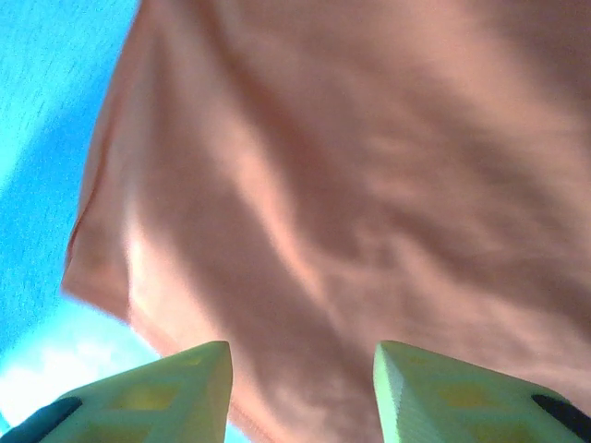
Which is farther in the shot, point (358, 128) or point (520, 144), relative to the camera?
point (358, 128)

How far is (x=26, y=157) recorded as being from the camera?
1.000 feet

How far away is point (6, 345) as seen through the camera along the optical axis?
317 mm

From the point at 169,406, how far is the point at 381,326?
0.481 ft

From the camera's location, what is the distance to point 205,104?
0.234 metres

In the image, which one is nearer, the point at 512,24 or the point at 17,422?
the point at 512,24

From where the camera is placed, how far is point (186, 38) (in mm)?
239

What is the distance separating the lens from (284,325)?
0.698ft

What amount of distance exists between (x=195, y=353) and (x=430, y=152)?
0.149 meters

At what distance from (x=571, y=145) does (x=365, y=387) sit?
15.4 centimetres

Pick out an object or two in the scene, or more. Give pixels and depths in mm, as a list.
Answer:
- cloth (351, 166): 197 mm

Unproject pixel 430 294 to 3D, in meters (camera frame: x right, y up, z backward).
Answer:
(0.067, -0.035, -0.182)

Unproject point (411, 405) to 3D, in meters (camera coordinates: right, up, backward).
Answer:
(0.021, -0.033, -0.065)

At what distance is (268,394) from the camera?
0.217m

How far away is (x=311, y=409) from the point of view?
207 millimetres

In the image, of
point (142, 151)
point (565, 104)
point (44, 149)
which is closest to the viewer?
point (565, 104)

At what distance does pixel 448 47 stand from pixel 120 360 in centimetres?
29.1

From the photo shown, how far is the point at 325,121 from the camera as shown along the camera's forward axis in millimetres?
203
